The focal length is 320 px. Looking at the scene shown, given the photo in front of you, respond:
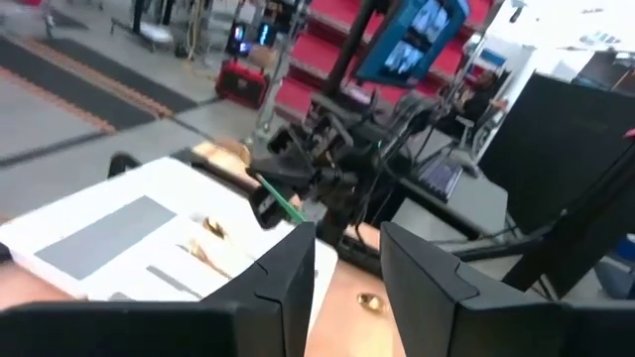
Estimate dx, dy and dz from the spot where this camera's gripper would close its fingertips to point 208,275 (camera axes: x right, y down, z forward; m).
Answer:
(-0.173, 0.118, 0.361)

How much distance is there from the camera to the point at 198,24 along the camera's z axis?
4.287 metres

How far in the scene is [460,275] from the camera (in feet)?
0.219

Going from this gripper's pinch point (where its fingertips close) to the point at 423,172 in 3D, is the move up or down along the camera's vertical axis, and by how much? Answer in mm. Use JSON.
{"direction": "up", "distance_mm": 52}

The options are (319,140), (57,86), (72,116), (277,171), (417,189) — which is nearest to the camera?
(277,171)

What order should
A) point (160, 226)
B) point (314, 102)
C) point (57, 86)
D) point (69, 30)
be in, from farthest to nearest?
point (69, 30)
point (57, 86)
point (314, 102)
point (160, 226)

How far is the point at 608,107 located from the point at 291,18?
4.093 m

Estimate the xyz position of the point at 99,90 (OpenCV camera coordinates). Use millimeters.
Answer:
(-1778, -734, 2565)

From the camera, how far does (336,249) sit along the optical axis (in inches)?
26.59

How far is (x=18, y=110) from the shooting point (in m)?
1.972

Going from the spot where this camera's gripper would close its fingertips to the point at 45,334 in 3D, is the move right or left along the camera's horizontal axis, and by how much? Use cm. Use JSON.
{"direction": "left", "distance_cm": 4.1}

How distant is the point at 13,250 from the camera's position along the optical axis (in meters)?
0.377

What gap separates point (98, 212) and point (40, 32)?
373.7cm

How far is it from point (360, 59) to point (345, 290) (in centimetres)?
71.6

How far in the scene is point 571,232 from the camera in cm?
54.1

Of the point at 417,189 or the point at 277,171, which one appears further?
the point at 417,189

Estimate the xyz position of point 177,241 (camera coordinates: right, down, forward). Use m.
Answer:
(-0.218, 0.091, 0.487)

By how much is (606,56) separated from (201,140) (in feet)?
17.428

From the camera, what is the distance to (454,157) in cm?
149.2

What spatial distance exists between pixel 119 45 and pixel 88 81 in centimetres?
123.0

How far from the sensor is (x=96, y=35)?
11.594ft

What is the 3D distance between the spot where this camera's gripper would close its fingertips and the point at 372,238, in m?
0.685

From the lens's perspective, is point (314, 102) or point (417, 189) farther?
point (314, 102)

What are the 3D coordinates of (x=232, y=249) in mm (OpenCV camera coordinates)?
(-144, 111, 529)

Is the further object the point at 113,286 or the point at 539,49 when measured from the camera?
the point at 539,49

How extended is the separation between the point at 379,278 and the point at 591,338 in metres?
0.669

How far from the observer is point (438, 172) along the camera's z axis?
1.176m
